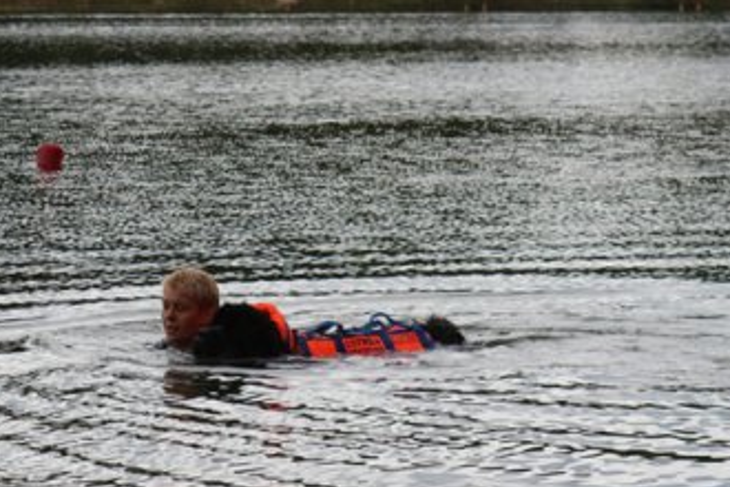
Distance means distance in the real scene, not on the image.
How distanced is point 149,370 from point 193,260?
6.40 metres

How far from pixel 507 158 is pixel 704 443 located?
20402mm

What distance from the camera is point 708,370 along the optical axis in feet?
53.1

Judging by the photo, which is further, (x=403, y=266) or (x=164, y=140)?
(x=164, y=140)

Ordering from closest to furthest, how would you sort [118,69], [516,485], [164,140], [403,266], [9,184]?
[516,485], [403,266], [9,184], [164,140], [118,69]

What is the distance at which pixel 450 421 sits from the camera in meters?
14.5

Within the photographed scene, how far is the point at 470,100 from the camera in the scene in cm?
4707

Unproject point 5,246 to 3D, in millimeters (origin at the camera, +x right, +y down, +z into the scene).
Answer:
(-3529, 27, 23651)

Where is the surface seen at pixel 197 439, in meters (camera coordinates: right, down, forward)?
(-0.97, 1.14, 14.06)

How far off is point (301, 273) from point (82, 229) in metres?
4.37

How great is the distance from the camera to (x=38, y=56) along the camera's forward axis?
64.7 m

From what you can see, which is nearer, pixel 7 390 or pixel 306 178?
pixel 7 390

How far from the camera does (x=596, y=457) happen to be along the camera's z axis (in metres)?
13.5

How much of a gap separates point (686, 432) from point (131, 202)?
14858 millimetres

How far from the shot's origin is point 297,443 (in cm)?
1395

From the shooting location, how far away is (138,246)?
2368 centimetres

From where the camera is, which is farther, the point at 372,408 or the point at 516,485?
the point at 372,408

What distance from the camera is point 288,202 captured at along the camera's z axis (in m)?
28.2

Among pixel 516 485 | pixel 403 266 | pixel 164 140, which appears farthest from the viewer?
pixel 164 140

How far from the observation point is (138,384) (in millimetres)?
15876

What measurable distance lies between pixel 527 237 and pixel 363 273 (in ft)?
9.66

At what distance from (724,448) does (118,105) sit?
109 feet

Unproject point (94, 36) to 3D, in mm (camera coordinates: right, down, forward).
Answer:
(-8750, -6698, 78188)
